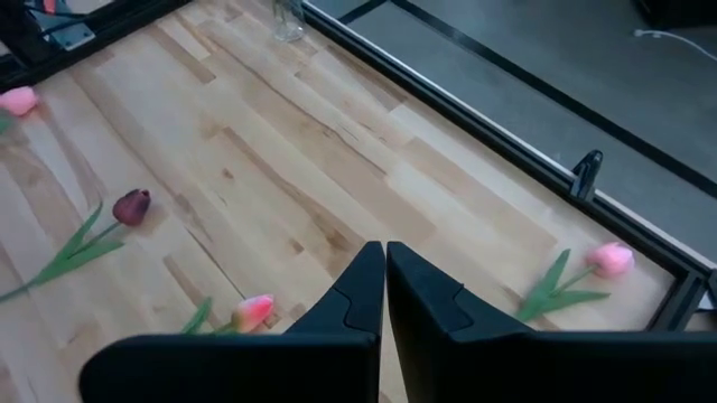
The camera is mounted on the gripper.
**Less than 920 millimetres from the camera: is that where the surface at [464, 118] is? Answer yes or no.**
yes

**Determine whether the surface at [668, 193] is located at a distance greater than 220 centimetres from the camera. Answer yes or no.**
no

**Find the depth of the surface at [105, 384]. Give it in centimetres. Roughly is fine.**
approx. 3 centimetres

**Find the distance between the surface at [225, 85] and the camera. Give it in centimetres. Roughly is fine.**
approx. 57 centimetres

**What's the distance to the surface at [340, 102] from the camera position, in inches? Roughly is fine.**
approx. 21 inches

